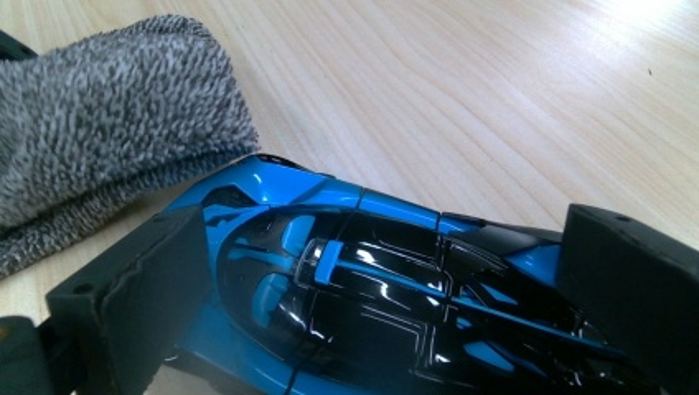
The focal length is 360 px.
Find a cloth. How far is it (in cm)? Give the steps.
Location: (106, 155)
Edge pixels: (53, 49), (131, 201)
Apparent span = sqrt((131 - 53)**2 + (201 - 49)**2) = 171 px
Actual span ~ 5.2 cm
Depth = focal length * actual span / apparent span = 360 * 5.2 / 171 = 10.9 cm
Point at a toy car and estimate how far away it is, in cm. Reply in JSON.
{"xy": [363, 288], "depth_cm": 9.0}
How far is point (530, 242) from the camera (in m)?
0.088
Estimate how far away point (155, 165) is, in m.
0.114
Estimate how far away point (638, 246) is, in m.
0.065
